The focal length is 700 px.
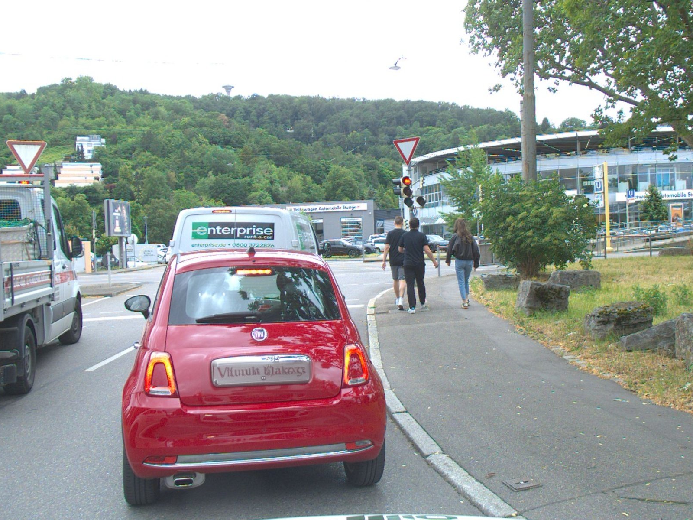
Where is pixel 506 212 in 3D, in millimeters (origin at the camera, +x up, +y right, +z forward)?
(1195, 4192, 18240)

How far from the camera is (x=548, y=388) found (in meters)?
6.71

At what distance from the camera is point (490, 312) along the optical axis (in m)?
12.4

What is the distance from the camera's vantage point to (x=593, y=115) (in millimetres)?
24539

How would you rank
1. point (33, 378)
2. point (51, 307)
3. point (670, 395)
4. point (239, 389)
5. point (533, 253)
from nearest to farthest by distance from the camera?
point (239, 389), point (670, 395), point (33, 378), point (51, 307), point (533, 253)

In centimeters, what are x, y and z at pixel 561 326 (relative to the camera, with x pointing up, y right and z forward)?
(-90, 307, 993)

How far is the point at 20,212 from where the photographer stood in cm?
878

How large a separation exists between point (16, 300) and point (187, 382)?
3447 millimetres

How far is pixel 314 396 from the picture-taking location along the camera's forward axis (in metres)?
4.07

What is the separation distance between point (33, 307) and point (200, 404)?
4.37 m

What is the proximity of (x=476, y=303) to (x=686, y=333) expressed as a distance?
6.64 metres

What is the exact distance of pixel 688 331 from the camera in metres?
7.21

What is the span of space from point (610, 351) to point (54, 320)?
22.6 feet

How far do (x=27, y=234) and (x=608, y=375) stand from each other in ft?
21.6

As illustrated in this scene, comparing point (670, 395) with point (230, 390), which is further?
point (670, 395)

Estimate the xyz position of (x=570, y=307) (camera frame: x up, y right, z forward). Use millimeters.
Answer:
(-711, 3545, 10997)

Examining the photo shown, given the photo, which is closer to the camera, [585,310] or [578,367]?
[578,367]

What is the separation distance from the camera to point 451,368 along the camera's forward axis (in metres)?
7.98

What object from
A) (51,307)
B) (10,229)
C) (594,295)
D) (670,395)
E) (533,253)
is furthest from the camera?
(533,253)

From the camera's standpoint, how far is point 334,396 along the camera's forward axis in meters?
4.07

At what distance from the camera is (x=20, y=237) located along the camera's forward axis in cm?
809

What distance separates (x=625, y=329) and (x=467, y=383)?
2.70 m

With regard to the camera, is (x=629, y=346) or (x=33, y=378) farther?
(x=629, y=346)
